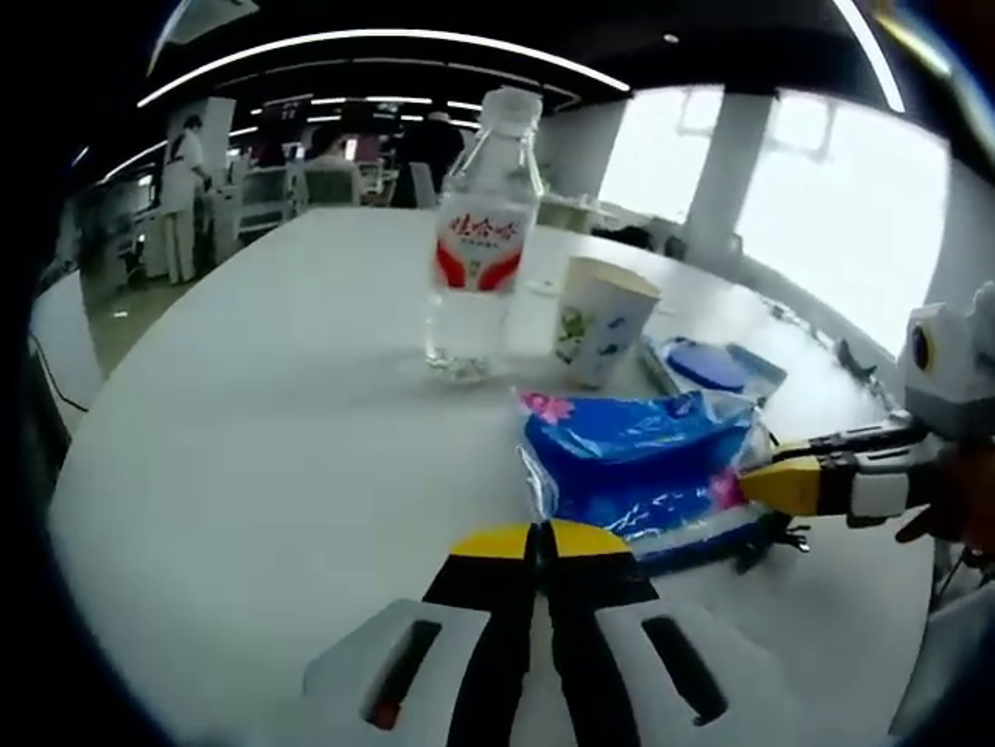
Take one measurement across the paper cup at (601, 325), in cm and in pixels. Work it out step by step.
Actual span ≈ 5.9 cm
Opposite edges: (557, 311), (638, 338)
Span in the image = √((638 − 557)² + (338 − 311)²) = 85 px
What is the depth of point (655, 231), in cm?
260.1
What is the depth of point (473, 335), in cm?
19.3
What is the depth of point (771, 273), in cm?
197.7
